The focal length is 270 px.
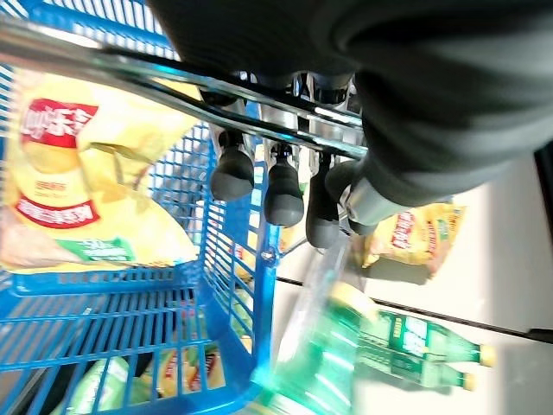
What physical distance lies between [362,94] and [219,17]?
0.119 ft

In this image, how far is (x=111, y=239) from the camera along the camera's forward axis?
9.35 inches

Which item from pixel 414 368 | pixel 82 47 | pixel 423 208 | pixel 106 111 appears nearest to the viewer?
pixel 82 47

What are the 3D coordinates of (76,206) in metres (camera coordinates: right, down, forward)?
(-0.166, -0.014, 0.218)

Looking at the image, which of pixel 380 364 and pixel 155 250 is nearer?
pixel 155 250

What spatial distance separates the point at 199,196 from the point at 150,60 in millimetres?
322

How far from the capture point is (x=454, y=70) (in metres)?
0.044

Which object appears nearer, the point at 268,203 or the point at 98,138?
the point at 268,203

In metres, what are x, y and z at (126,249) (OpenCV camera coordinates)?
(-0.141, 0.024, 0.246)

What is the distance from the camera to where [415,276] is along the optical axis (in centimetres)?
57.1

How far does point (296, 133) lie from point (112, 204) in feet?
0.601

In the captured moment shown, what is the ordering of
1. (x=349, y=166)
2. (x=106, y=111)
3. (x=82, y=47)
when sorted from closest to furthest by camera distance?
(x=82, y=47), (x=349, y=166), (x=106, y=111)

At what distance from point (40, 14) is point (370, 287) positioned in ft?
2.141

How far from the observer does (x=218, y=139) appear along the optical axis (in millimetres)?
132

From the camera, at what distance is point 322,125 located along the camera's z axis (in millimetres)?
115

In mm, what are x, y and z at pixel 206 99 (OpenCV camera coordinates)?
(-29, -47, 103)

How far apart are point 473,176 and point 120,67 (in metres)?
0.099

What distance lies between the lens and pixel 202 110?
10.3cm

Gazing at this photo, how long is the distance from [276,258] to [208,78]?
0.154 metres

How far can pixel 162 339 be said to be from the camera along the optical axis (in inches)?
11.87

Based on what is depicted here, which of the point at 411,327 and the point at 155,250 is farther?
the point at 411,327

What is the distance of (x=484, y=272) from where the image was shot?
54.4cm

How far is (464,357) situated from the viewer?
342 millimetres
